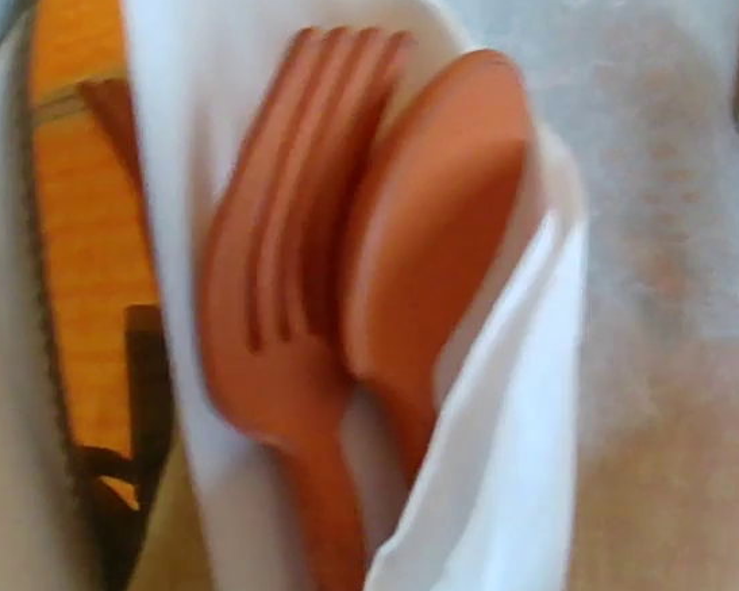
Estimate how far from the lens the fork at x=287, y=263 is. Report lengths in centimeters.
10.0 cm.
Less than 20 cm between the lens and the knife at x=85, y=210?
Yes.
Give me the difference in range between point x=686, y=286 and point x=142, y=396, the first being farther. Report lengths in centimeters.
11.5 cm.
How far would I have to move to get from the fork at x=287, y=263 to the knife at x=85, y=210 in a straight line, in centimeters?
2.5 cm.
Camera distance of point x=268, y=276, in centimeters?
9.8 cm.
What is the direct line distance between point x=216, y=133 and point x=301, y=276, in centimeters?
1.9 cm.
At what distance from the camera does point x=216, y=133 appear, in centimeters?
9.7 cm.
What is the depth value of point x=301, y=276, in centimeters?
10.2 cm.
